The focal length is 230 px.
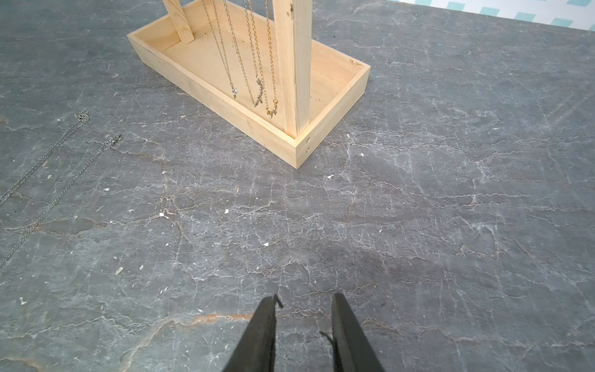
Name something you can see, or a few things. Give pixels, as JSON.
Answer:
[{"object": "silver chain", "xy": [82, 116]}]

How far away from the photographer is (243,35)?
37.9 centimetres

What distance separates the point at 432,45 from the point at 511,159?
223 millimetres

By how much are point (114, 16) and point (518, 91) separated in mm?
681

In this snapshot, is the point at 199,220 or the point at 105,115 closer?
the point at 199,220

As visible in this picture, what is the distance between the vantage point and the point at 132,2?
45.3 centimetres

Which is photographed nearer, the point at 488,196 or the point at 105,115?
the point at 488,196

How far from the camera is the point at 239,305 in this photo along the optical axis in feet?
0.642

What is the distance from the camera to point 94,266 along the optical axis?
8.42 inches

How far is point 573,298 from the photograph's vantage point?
0.192 meters

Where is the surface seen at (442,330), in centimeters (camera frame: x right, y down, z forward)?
(11.7, 10.9, 18.4)

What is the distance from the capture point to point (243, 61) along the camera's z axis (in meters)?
0.354

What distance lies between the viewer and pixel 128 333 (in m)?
0.188

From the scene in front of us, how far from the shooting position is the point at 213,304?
19.7cm

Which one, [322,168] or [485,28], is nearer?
[322,168]

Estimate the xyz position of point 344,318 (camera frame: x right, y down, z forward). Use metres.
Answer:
(0.017, 0.044, 0.082)

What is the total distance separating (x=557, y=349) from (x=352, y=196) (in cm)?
19.4

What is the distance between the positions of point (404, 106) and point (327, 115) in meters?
0.127
